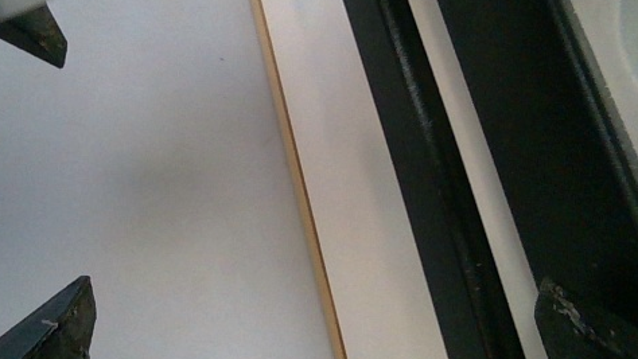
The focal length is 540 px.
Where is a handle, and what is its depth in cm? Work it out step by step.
Location: (421, 176)
Opposite edges: (397, 176), (459, 157)
Size in the image = √((459 - 397)² + (176 - 157)²) = 65 px
True size ≈ 1.2 cm
Depth = focal length × true size / size in the image = 540 × 1.2 / 65 = 10.0 cm
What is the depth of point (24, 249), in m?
0.227
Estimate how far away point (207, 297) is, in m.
0.239
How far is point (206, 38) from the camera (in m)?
0.278
